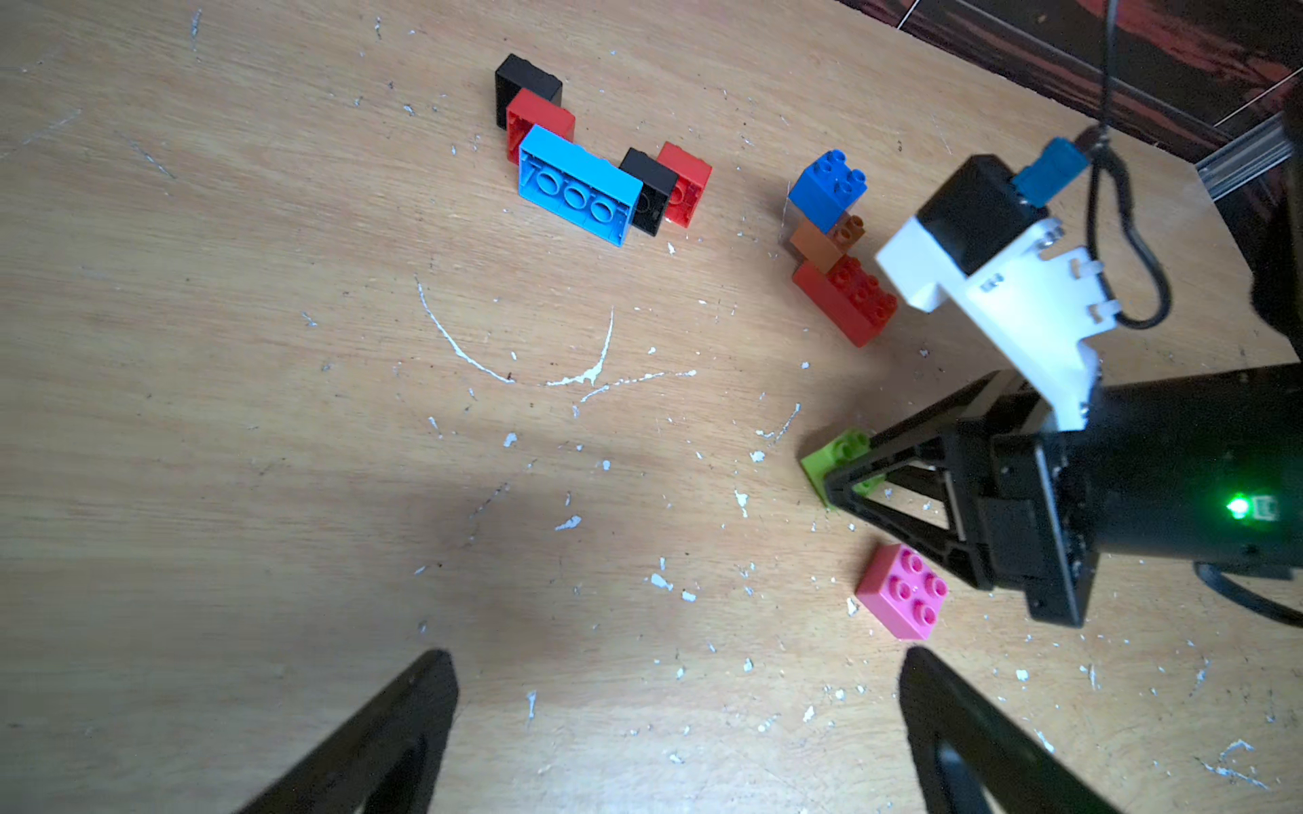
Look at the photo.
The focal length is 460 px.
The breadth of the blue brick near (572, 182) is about 0.038 m.
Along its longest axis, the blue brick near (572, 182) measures 0.067 m.
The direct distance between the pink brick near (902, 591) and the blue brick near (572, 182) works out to 0.264 m.
